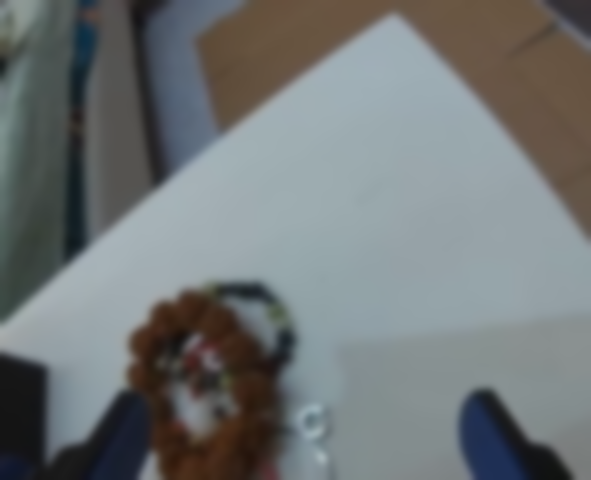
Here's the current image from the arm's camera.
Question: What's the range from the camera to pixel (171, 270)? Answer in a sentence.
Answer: The depth is 27.2 cm.

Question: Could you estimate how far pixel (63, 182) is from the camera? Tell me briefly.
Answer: Estimated at 64.7 cm.

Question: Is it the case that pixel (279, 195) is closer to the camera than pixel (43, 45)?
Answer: yes

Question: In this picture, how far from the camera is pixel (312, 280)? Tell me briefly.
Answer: 21.9 cm, roughly.

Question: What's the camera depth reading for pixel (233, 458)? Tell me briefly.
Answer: Estimated at 18.3 cm.

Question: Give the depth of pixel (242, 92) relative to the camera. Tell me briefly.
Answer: Depth: 104.1 cm.

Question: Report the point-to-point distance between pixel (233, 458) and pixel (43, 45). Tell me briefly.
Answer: Roughly 90.2 cm in a straight line.

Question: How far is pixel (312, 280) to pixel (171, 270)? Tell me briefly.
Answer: Roughly 9.5 cm.

